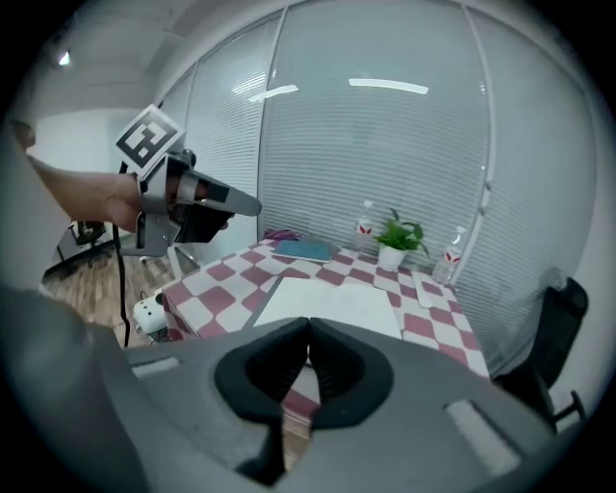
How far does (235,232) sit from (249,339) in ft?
3.533

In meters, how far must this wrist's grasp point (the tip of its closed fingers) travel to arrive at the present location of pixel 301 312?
0.213

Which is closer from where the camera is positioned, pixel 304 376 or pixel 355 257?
pixel 304 376

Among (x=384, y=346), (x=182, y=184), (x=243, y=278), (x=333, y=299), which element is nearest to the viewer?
(x=384, y=346)

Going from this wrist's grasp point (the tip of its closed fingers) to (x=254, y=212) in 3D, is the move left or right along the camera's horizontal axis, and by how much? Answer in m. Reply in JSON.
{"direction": "left", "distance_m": 0.065}

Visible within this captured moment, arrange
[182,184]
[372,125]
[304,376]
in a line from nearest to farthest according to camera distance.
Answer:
[182,184] < [304,376] < [372,125]

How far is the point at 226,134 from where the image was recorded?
0.759 m

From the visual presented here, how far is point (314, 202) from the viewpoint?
68.5 centimetres

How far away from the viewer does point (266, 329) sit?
83mm

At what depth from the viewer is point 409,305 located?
1.113 feet

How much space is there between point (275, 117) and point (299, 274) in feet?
2.610

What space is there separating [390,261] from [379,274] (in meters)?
0.068

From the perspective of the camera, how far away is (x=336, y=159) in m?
0.575

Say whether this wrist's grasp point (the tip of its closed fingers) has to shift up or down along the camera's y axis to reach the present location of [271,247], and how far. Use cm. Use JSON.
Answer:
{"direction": "up", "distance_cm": 4.1}

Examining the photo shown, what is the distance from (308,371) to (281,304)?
15.5 centimetres

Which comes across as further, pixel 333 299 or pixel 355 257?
pixel 355 257

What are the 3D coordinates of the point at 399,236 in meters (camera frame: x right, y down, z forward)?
(0.324, -0.031, 0.467)

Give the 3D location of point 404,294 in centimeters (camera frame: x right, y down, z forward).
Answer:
(29.3, 15.0, 38.5)

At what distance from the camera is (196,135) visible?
2.896ft

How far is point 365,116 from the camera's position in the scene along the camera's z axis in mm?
460

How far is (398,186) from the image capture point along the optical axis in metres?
0.505

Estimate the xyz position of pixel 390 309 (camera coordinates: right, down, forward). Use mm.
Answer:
(183, 145, 286)

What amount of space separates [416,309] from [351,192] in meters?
0.500

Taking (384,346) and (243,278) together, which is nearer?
(384,346)

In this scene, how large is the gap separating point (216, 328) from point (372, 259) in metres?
0.582

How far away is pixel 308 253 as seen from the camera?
0.548 meters

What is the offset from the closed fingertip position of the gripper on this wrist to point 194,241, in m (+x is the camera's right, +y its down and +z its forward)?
(-0.155, -0.059, 0.068)
